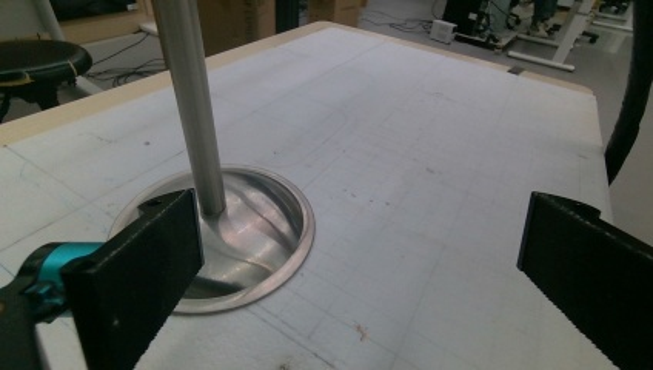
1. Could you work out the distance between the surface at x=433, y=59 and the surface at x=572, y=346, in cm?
The distance is about 58.4 cm.
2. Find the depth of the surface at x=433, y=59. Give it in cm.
66.8 cm or so.
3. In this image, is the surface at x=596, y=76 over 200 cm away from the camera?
yes
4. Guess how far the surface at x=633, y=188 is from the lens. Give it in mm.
Maybe 1399 mm.
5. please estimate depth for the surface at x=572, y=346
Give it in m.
It's 0.206 m away.
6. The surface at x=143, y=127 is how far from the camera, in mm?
Roughly 362 mm.
